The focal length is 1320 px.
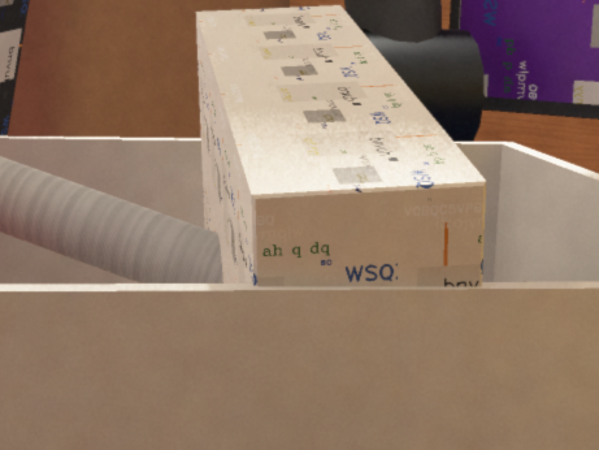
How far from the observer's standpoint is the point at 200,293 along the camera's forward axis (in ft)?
1.00

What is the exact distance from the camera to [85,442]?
30.7 cm

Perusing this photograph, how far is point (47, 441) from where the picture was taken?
30.6 cm

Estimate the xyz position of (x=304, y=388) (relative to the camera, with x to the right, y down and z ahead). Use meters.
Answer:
(0.001, 0.039, 0.314)

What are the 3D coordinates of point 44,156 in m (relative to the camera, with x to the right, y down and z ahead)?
(-0.113, -0.030, 0.583)

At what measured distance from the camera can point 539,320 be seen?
0.32 meters

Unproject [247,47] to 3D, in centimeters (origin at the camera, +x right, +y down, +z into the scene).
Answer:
(-1.7, -5.9, 44.2)

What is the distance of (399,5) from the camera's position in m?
1.05

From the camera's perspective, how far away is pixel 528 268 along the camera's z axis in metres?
0.58

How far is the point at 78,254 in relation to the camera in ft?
1.46

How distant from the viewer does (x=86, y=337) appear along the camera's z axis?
0.993 ft

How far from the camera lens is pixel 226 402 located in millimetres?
311
